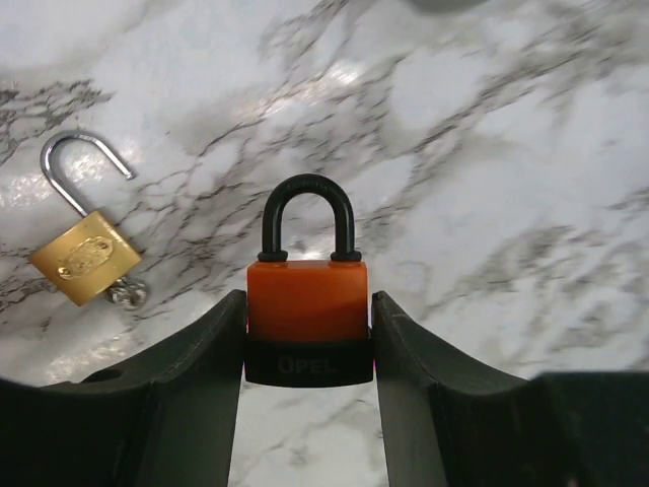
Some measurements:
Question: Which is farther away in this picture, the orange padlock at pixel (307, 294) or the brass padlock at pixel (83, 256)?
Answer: the brass padlock

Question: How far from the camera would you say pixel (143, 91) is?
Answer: ~18.4 cm

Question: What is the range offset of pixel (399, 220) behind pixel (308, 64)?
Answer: ~3.8 cm

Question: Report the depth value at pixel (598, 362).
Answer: ~33.8 cm

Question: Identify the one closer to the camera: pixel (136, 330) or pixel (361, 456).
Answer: pixel (136, 330)

